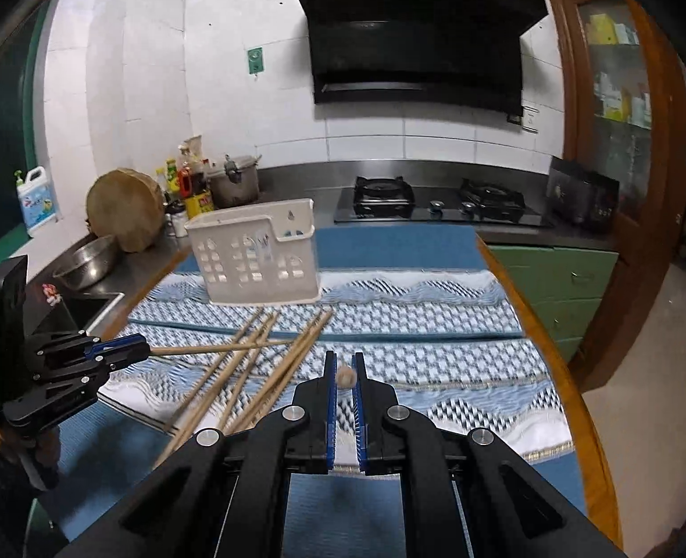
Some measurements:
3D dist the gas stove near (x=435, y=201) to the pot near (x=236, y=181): 67.8 centimeters
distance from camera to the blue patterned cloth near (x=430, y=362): 30.2 centimeters
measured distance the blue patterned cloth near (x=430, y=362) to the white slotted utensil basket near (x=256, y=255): 27.1 centimeters
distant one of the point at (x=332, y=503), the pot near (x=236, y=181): The pot near (x=236, y=181)
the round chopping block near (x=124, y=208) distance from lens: 67.8 centimeters
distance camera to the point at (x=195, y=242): 37.0 centimeters
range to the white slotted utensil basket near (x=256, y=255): 37.4 centimeters
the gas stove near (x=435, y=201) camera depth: 81.1 centimeters
